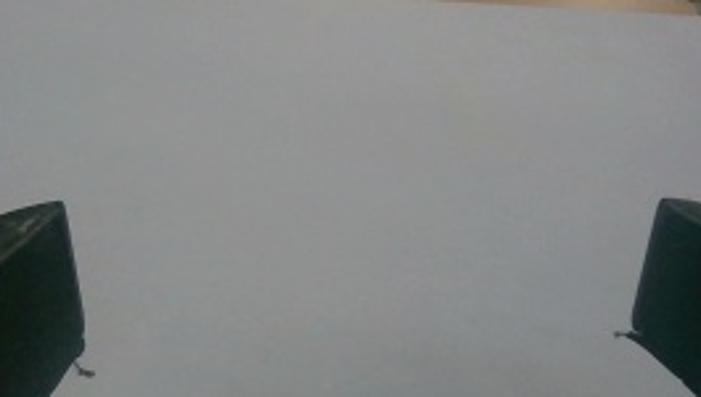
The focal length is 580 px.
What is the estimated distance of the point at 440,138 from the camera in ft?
0.91

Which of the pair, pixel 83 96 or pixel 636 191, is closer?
pixel 636 191

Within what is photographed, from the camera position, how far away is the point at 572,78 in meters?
0.33

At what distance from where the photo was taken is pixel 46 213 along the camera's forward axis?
79mm

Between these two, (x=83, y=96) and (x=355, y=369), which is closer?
(x=355, y=369)

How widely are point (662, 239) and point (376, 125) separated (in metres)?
0.21

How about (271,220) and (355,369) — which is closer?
(355,369)

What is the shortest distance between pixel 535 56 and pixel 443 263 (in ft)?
0.62

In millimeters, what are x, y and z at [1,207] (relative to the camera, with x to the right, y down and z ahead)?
(-153, 4, 243)

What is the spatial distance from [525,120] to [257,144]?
0.13 meters

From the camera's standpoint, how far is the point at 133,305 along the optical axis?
0.642ft

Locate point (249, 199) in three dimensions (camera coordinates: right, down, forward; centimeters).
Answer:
(-4.3, 0.1, 24.4)

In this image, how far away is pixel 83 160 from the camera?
274mm

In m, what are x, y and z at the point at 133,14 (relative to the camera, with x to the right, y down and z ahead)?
(-0.167, -0.141, 0.442)

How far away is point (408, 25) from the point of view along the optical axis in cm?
39.7

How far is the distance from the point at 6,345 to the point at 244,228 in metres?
0.16

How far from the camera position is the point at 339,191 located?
0.810ft

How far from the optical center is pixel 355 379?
0.17 meters

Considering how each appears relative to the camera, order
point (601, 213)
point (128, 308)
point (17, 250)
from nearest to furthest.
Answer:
point (17, 250) < point (128, 308) < point (601, 213)

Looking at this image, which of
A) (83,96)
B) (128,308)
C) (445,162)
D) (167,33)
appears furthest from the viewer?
(167,33)

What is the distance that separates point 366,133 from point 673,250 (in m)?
0.20

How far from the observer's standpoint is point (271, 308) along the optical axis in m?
0.19

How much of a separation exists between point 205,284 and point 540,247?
12.4 centimetres
